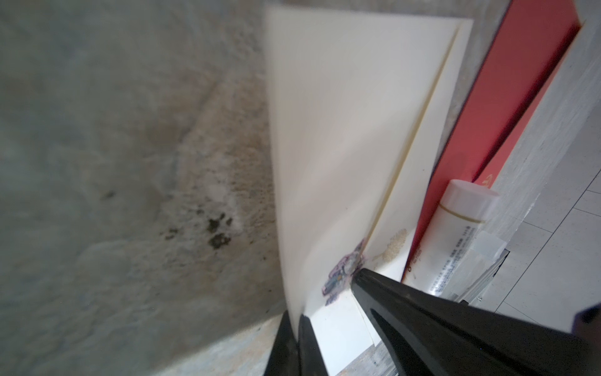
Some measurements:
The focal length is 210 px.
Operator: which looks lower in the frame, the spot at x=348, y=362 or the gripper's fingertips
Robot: the spot at x=348, y=362
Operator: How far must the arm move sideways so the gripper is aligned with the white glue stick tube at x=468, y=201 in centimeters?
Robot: 10.8 cm right
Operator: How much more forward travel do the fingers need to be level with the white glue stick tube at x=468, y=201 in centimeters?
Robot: 4.8 cm
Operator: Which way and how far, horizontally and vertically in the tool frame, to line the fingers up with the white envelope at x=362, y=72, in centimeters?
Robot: 2.4 cm right, 9.2 cm up
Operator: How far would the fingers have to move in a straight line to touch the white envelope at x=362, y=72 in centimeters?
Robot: 9.6 cm
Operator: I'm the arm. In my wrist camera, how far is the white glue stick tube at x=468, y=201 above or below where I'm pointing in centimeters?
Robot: 3.1 cm up
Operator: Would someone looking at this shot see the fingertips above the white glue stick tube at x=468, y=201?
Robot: no
